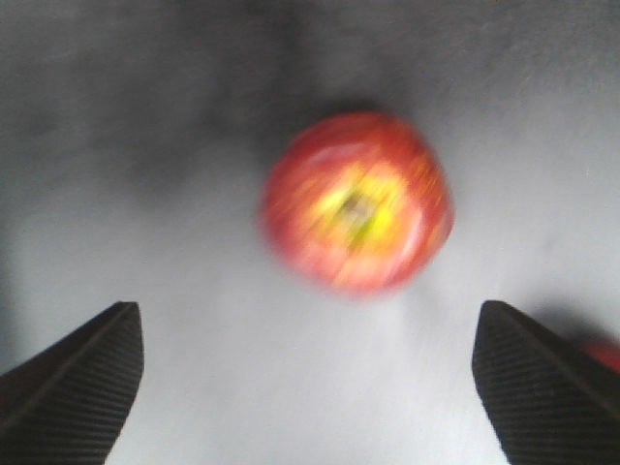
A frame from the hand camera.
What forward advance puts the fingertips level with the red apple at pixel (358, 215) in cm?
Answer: 4.1
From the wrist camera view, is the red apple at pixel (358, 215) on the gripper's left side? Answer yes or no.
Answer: No
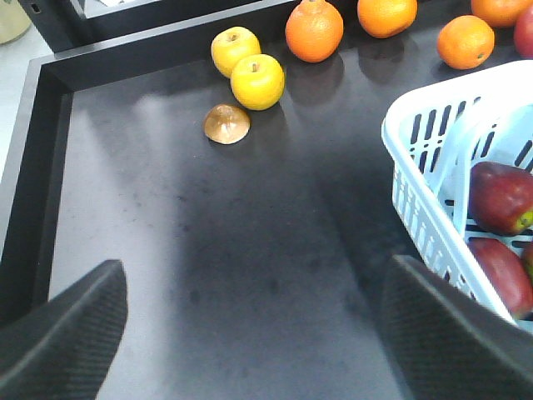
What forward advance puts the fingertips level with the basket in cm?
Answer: 18.3
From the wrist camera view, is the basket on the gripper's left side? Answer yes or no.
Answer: No
